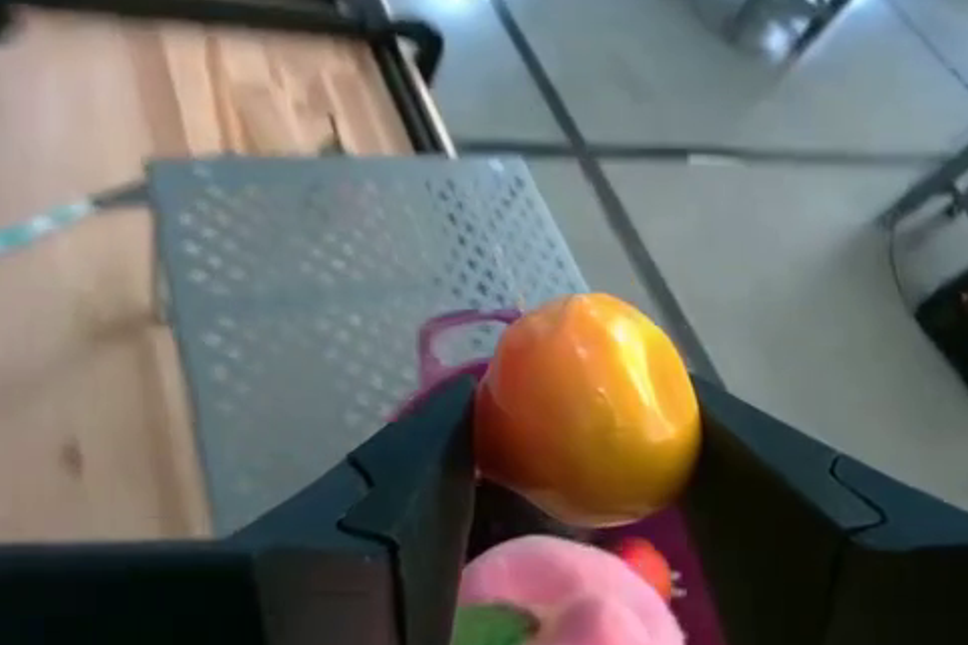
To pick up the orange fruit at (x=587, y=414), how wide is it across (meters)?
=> 0.029
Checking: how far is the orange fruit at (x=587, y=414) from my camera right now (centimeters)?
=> 8.1
